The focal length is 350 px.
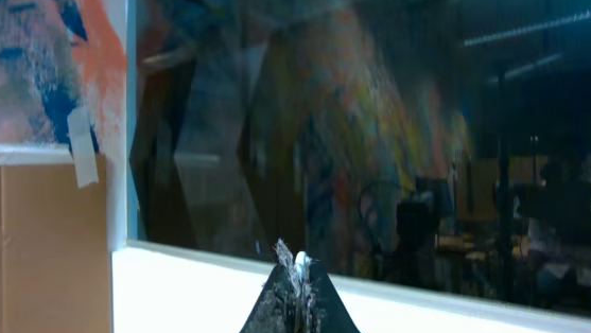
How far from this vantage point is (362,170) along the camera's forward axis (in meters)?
0.534

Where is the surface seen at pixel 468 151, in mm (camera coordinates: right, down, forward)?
(223, -20, 446)

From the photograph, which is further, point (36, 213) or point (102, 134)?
point (102, 134)

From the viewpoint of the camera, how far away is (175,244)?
0.823 metres

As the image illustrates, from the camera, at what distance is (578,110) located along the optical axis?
1.246 feet

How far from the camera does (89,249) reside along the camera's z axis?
2.785 ft

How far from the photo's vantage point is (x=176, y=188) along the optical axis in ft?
2.707

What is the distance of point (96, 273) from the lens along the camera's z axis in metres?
0.858

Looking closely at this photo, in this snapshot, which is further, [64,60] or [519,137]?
[64,60]

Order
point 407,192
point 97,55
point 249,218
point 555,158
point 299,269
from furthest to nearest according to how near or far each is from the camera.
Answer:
point 97,55, point 249,218, point 407,192, point 555,158, point 299,269

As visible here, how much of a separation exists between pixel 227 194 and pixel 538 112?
0.541 metres

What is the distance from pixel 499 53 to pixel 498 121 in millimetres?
84

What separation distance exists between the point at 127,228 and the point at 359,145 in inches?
27.97

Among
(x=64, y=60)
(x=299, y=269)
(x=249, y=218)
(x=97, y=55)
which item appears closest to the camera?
(x=299, y=269)

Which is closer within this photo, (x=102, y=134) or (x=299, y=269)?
(x=299, y=269)

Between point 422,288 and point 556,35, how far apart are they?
1.148 feet

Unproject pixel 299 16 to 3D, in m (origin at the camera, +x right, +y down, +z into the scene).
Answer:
(0.007, -0.265, 0.609)

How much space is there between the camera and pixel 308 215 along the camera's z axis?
0.592 meters

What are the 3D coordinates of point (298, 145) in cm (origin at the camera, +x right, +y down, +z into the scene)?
(0.5, -3.6, 60.7)

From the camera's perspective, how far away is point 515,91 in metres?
0.416

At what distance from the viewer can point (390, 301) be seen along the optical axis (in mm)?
461

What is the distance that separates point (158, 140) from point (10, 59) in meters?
0.348

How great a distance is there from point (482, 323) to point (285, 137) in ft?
1.321
